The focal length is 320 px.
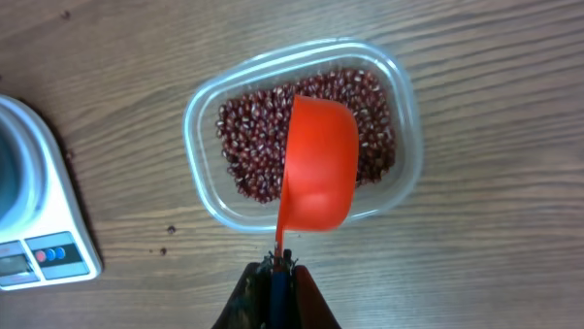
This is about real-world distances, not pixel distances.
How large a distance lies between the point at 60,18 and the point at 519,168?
1.457 ft

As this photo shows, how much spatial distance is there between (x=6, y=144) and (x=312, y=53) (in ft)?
0.988

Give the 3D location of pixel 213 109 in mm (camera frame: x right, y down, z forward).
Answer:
(-58, -41, 233)

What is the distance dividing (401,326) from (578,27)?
279 millimetres

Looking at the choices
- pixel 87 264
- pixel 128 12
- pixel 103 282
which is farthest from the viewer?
pixel 103 282

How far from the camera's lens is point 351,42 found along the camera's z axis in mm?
196

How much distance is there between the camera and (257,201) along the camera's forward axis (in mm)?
259

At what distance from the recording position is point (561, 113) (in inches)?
9.43

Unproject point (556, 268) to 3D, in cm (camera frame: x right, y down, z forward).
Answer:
(21.7, 8.5, 25.9)

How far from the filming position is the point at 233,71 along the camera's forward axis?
21.3 centimetres

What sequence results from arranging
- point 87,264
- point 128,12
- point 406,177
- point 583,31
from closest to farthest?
point 406,177 < point 583,31 < point 128,12 < point 87,264

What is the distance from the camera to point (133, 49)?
299mm

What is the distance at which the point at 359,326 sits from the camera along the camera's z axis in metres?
0.304

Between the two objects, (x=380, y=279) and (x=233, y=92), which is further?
(x=380, y=279)

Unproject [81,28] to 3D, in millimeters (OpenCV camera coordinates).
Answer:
(-209, -135, 307)

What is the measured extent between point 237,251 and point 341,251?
0.104m

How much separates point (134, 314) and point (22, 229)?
0.155m

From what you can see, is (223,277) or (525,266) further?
(223,277)

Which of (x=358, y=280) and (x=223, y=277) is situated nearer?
(x=358, y=280)

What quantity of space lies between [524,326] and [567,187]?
125 millimetres

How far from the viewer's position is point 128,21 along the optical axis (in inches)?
11.65

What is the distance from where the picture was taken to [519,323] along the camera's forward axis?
10.74 inches

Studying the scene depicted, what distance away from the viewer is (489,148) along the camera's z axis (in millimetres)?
254
